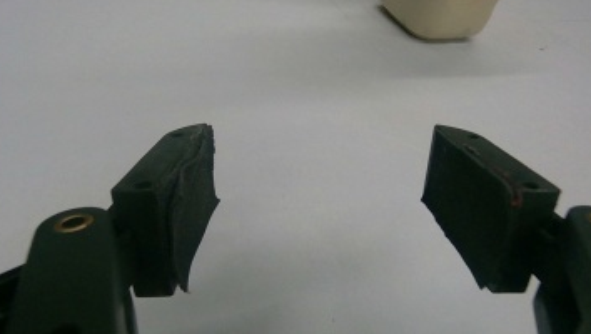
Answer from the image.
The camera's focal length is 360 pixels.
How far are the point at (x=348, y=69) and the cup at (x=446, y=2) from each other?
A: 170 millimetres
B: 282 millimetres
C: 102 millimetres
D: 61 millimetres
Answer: C
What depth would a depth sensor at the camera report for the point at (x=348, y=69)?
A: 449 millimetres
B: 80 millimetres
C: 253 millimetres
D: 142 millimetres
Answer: C
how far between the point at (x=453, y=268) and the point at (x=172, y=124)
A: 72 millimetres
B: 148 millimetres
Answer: B
